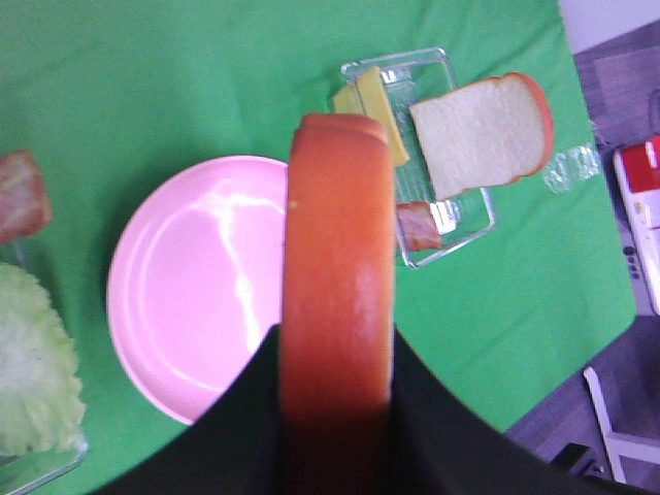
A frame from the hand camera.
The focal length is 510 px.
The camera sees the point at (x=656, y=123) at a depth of 242.8 cm.
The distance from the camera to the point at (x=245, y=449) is 7.0 cm.
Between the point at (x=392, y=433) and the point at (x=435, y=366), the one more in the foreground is the point at (x=392, y=433).
